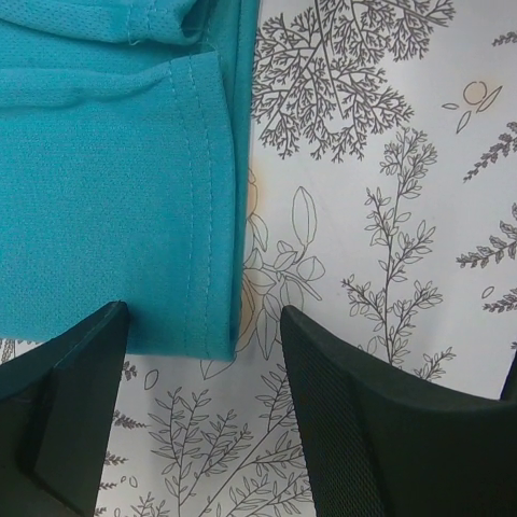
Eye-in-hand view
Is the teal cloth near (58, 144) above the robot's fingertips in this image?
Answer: yes
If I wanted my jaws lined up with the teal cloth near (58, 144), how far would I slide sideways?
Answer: 5.0 cm to the left
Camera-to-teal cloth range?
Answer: 14.7 cm
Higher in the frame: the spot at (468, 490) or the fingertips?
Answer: the fingertips
